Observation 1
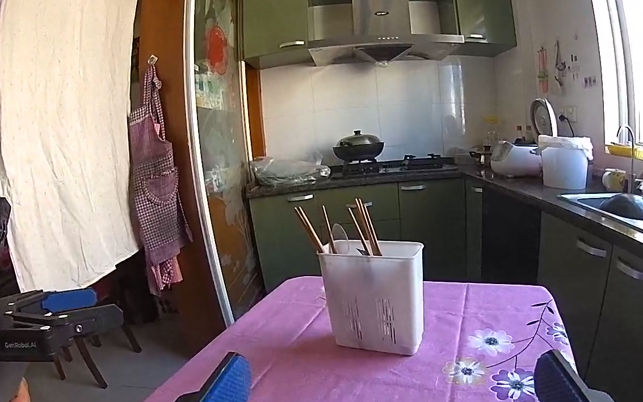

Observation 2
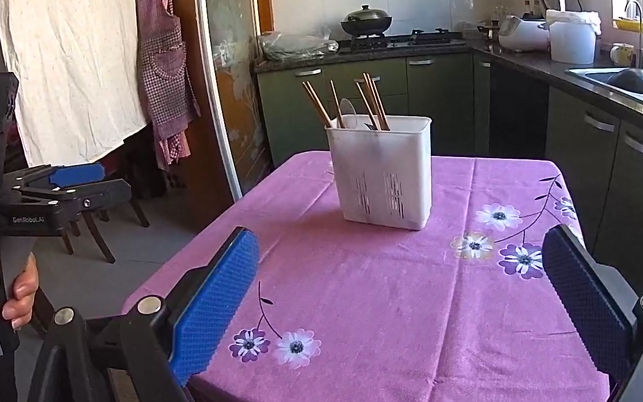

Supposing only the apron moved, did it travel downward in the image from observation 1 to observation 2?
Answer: no
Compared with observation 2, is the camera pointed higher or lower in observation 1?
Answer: higher
